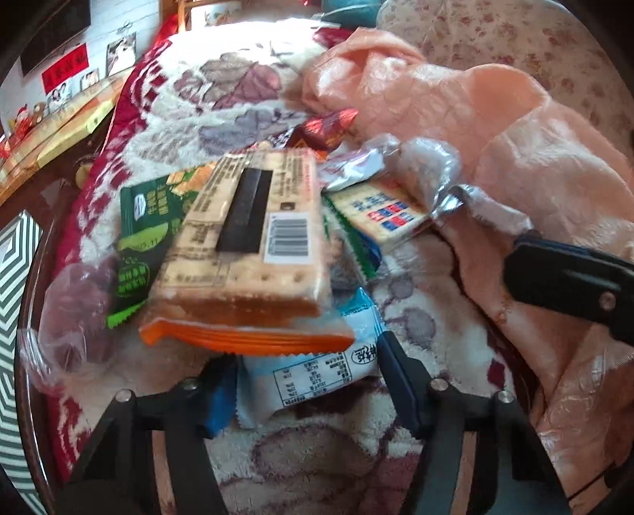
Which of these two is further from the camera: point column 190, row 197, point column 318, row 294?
point column 190, row 197
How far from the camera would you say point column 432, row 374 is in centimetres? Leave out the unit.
12.4
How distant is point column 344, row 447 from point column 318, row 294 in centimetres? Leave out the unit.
8.6
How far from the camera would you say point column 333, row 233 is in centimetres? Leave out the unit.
11.7
